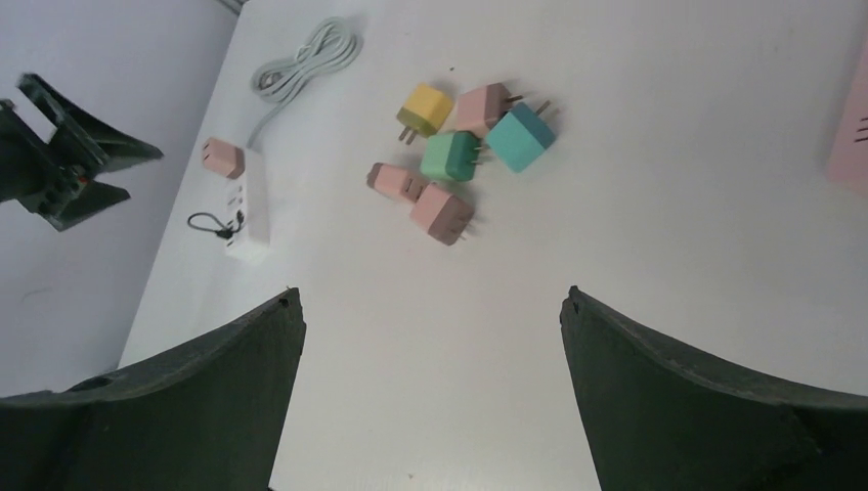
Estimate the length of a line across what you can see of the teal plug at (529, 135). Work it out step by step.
True size ≈ 4.5 cm
Edge pixels: (507, 113), (544, 150)
Apparent size = √((544 - 507)² + (150 - 113)²) = 52 px
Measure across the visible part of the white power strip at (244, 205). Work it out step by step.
True size ≈ 5.4 cm
Edge pixels: (226, 205), (267, 205)
Apparent size = 267 - 226 = 41 px
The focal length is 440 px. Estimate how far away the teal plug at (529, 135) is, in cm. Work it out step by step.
Depth = focal length × true size / apparent size = 440 × 4.5 / 52 = 38.1 cm
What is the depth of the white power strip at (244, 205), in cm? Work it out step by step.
Depth = focal length × true size / apparent size = 440 × 5.4 / 41 = 58.0 cm
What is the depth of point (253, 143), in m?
0.653
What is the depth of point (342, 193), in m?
0.508
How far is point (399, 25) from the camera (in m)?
0.540
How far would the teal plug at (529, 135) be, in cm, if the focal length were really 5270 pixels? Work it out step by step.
Depth = focal length × true size / apparent size = 5270 × 4.5 / 52 = 456.1 cm
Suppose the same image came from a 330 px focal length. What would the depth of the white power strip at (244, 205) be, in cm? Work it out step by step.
Depth = focal length × true size / apparent size = 330 × 5.4 / 41 = 43.5 cm
